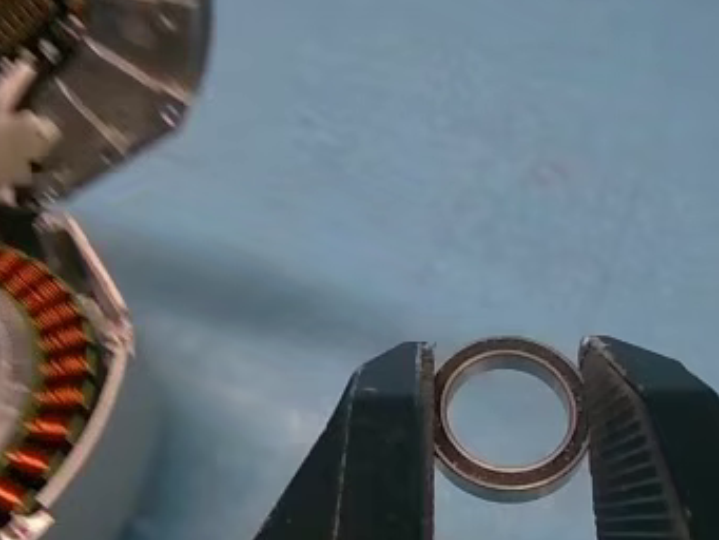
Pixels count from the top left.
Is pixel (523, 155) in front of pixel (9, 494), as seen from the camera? No.
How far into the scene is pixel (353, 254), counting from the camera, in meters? 0.21 m.
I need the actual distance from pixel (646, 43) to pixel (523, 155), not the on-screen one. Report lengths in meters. 0.07 m.
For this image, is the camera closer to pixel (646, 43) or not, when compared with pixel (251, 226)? No.
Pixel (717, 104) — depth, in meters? 0.24 m.
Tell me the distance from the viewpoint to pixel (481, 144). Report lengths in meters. 0.24 m.
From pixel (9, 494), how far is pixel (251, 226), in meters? 0.10 m.
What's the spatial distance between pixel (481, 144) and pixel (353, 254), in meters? 0.06 m.
